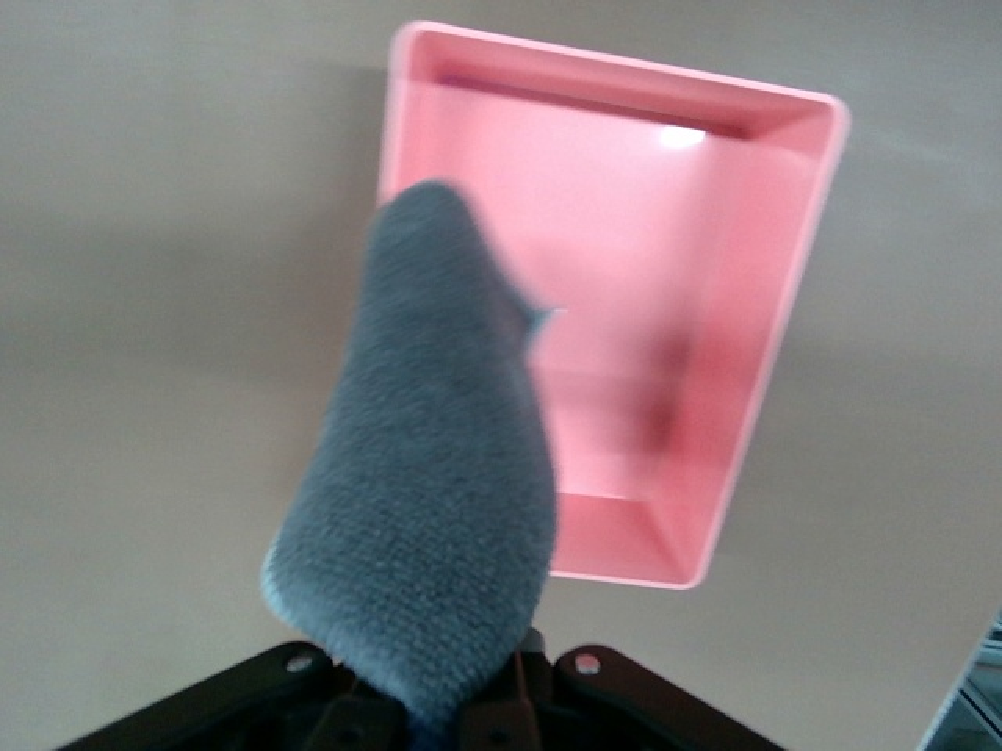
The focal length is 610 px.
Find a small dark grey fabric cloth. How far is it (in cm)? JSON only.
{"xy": [409, 562], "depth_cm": 11.2}
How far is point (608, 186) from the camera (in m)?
0.430
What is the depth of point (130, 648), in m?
0.558
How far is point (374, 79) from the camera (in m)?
0.405
